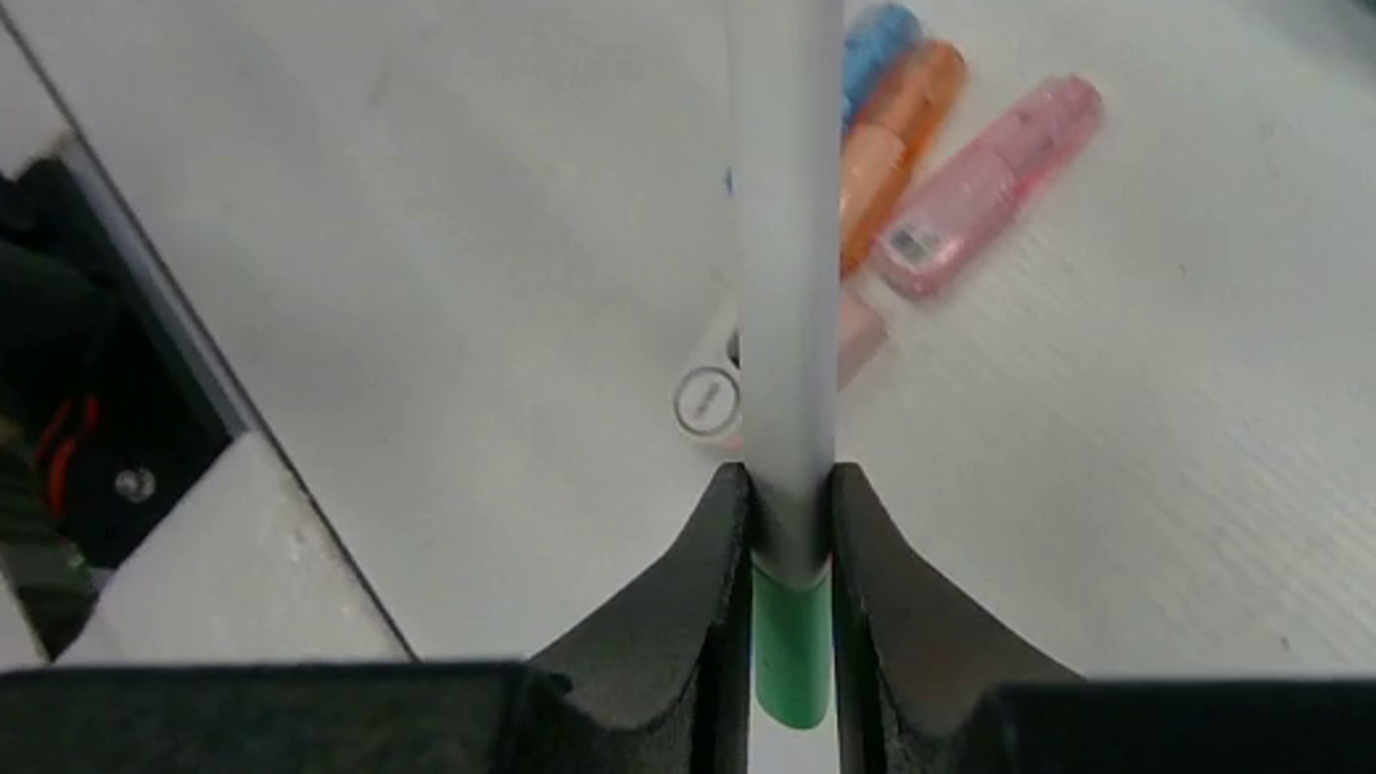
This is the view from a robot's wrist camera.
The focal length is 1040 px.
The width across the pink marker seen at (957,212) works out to 25mm.
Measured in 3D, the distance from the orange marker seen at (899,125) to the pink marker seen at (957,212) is 37mm.
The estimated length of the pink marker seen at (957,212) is 86mm.
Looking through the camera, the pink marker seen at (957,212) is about 315mm away.
